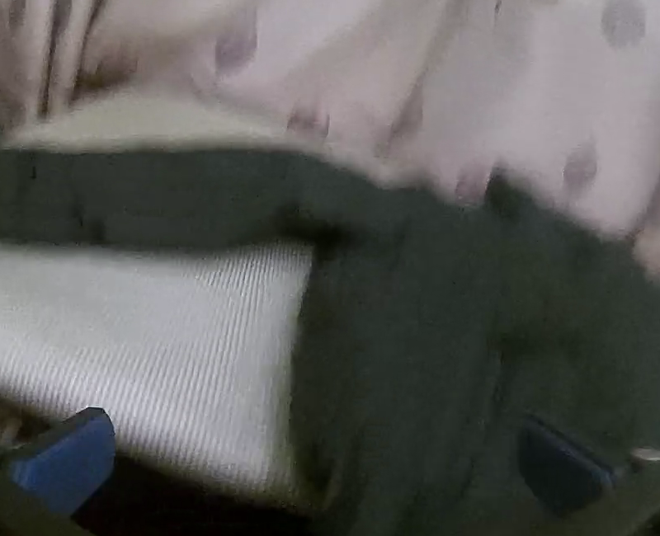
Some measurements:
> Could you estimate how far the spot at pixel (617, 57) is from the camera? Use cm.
78.0
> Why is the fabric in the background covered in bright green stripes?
It isn't striped in green; it's pale with scattered darker spots.
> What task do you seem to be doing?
Handling or folding a garment
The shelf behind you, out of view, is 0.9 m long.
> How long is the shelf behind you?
0.9 m
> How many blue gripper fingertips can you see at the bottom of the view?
Two
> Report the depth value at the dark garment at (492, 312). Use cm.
43.9
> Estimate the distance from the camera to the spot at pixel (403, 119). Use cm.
82.0
